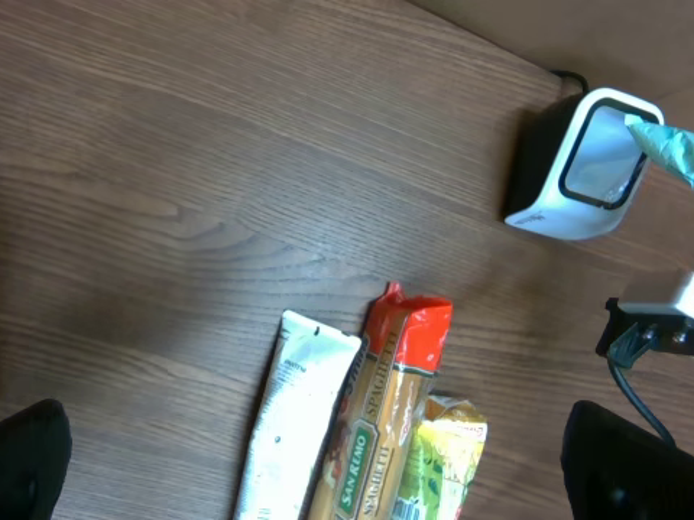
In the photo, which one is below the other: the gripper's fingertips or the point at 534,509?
In the photo, the point at 534,509 is below the gripper's fingertips.
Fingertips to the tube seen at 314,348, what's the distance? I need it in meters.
Close to 0.287 m.
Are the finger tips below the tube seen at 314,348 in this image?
Yes.
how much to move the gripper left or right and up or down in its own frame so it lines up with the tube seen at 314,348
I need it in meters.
It's 0.004 m right and 0.158 m down in the gripper's frame.
